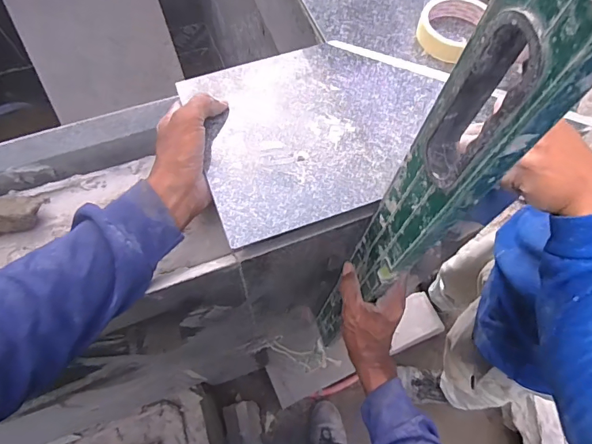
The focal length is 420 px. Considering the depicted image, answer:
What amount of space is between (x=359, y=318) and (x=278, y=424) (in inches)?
38.77

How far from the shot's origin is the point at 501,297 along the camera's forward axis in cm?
72.6

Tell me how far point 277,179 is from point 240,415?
110.3 centimetres

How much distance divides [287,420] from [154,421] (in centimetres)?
44.0

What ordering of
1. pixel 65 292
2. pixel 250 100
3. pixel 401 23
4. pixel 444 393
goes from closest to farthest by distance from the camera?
pixel 65 292, pixel 250 100, pixel 401 23, pixel 444 393

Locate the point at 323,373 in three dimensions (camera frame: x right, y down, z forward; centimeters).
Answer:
(8.7, 48.2, 138.6)

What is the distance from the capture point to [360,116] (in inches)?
16.87

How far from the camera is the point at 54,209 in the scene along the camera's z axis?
1.497 ft

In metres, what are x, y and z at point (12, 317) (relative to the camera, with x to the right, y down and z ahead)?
(-0.206, 0.069, 0.309)

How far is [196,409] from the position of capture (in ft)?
3.587

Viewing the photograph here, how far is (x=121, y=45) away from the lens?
4.690 ft

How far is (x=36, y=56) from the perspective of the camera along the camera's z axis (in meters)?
1.349

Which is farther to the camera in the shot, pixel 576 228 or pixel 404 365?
pixel 404 365

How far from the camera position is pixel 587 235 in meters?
0.356

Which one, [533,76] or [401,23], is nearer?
[533,76]

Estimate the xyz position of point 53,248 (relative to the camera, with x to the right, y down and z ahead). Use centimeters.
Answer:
(-19.3, 2.0, 33.6)

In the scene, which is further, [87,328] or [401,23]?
[401,23]

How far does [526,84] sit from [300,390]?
4.280 feet

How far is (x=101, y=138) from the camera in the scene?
1.508ft

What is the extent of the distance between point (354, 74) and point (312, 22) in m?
0.120

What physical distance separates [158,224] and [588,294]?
373 mm

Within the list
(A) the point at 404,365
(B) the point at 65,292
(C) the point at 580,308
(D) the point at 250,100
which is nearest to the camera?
(B) the point at 65,292

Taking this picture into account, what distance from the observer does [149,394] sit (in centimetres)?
107.8
